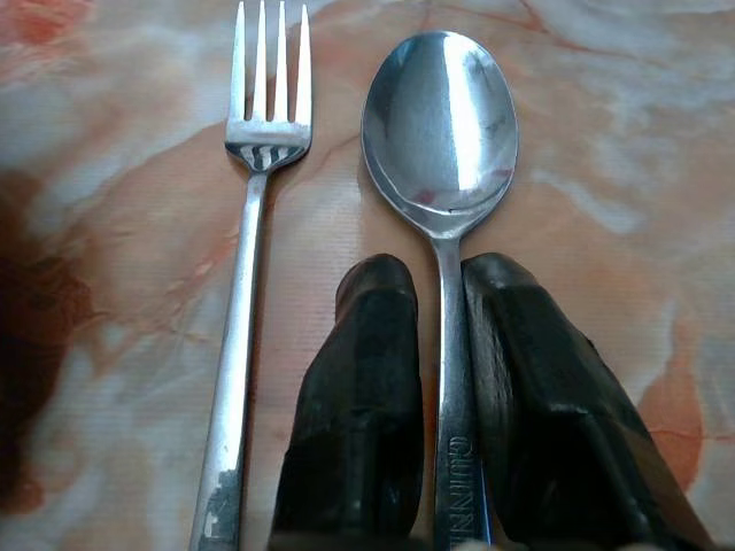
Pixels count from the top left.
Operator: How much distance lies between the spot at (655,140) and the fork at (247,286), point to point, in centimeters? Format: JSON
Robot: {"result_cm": 13.1}
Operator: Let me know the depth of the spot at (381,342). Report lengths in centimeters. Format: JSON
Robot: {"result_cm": 7.1}
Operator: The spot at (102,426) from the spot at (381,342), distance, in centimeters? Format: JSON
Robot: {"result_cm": 6.1}
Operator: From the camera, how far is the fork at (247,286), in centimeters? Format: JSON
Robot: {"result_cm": 10.4}
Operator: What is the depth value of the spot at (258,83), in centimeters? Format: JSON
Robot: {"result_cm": 13.7}
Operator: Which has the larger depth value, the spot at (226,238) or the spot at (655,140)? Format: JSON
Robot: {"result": "spot at (655,140)"}
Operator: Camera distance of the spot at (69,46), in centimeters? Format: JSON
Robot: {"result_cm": 14.5}
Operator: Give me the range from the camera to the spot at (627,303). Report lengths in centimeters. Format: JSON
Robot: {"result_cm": 11.0}
